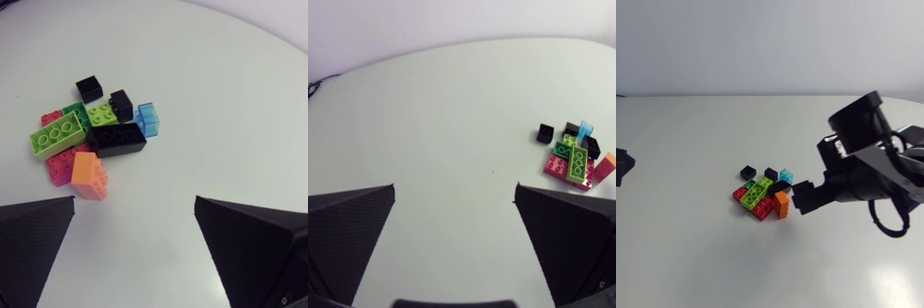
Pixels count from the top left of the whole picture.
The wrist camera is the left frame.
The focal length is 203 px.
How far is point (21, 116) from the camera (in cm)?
28.3
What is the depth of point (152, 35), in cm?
37.5
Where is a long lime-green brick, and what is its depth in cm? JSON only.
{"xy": [57, 136], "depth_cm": 21.9}
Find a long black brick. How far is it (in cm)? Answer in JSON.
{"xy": [119, 140], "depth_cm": 22.2}
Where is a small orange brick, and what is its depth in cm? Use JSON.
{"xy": [90, 174], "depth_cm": 17.6}
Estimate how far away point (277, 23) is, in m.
0.392
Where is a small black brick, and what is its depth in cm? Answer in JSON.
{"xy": [90, 87], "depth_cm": 27.5}
